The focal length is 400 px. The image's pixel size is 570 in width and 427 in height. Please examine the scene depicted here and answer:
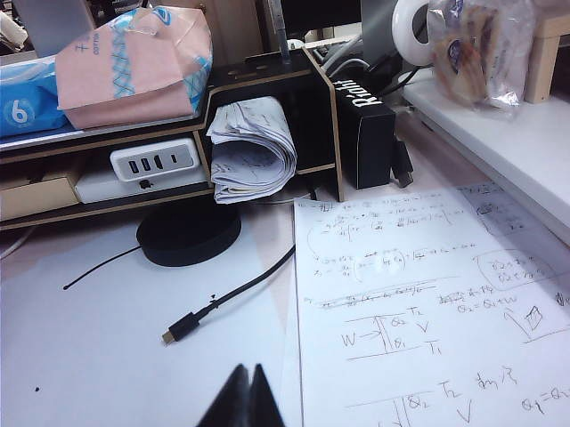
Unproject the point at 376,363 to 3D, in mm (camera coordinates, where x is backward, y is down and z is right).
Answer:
(-252, 94, 53)

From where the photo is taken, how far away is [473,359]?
0.803 feet

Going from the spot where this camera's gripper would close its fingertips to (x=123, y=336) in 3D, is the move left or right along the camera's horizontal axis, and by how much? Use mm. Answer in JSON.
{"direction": "left", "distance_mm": 115}

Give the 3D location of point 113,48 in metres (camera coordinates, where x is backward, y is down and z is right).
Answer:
(-0.344, -0.138, -0.149)

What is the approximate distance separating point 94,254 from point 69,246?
0.040 m

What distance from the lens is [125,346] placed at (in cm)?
29.5

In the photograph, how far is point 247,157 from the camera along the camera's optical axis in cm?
38.4

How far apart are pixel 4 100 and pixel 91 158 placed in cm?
9.6

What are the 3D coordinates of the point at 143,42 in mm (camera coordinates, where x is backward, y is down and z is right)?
(-345, -144, -124)

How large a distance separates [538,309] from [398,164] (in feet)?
0.653

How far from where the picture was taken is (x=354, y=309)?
0.293 metres

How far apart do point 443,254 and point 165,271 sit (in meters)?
0.239

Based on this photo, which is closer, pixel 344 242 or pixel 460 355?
pixel 460 355

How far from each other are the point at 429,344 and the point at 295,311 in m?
0.095

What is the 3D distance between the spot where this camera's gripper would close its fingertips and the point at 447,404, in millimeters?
173

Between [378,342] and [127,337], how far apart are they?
7.18 inches

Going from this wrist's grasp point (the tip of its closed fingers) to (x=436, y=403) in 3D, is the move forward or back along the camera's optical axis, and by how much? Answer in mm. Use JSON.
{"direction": "forward", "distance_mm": 129}

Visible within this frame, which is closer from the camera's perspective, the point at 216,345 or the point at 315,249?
the point at 216,345

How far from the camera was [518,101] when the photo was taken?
0.411 metres

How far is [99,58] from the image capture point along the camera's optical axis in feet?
1.117

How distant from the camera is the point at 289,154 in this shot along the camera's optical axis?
1.150 feet

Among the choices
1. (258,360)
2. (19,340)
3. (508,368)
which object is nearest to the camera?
(508,368)

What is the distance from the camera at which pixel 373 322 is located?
0.280 metres

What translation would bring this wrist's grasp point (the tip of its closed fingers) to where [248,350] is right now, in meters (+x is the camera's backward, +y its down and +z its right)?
(-0.180, 0.057, -0.020)

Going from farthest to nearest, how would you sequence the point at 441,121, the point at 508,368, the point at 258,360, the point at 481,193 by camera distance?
the point at 441,121, the point at 481,193, the point at 258,360, the point at 508,368

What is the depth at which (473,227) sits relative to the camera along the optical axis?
1.161 feet

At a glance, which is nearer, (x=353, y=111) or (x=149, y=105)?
(x=149, y=105)
